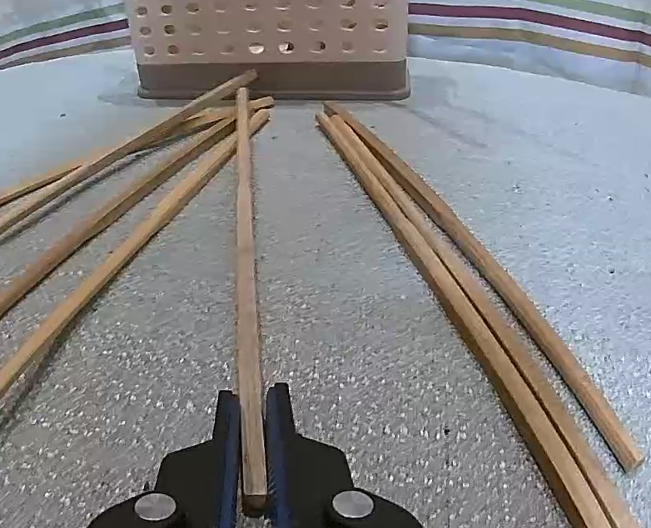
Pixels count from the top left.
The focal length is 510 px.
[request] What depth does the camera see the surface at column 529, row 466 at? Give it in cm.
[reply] approximately 11.5 cm
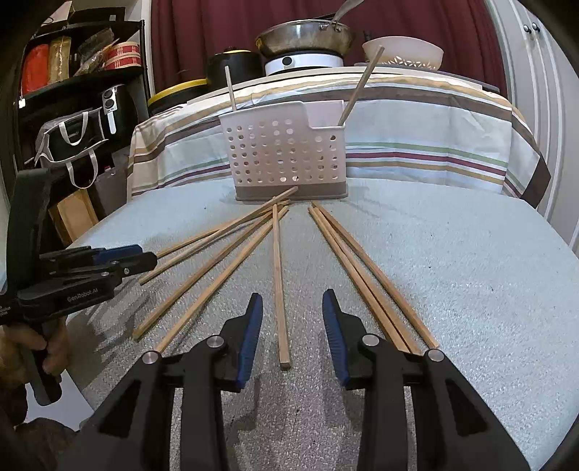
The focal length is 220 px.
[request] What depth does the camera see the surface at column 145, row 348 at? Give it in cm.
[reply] approximately 13.4 cm
